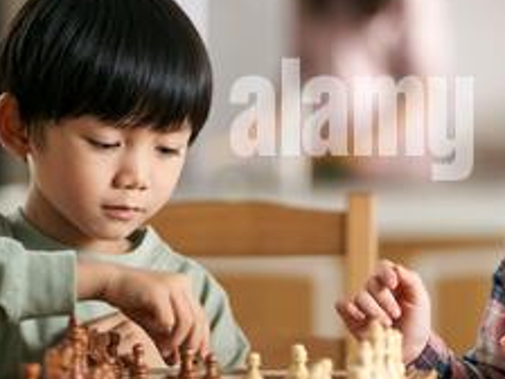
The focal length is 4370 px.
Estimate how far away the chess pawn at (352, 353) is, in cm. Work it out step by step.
Edges: (351, 338), (349, 369)
Real span: about 2.7 cm
Apparent span = sqrt((351 - 349)^2 + (369 - 338)^2) = 31 px
Depth = focal length * real span / apparent span = 4370 * 2.7 / 31 = 380.6 cm
